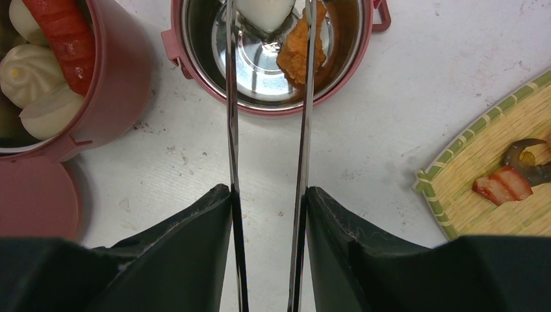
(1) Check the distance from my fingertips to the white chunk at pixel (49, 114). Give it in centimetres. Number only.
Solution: 17.1
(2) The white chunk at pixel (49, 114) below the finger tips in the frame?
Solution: no
